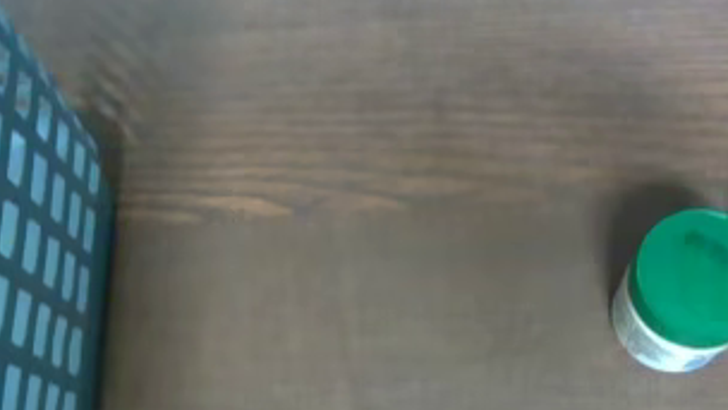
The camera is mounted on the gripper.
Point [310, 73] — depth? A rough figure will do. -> 542 millimeters
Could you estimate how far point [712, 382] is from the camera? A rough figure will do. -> 423 millimeters
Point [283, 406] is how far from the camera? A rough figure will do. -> 454 millimeters
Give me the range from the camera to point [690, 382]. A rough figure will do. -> 425 millimeters
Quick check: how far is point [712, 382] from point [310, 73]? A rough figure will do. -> 323 millimeters
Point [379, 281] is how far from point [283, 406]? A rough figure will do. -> 94 millimeters
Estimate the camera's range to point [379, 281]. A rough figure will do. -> 476 millimeters
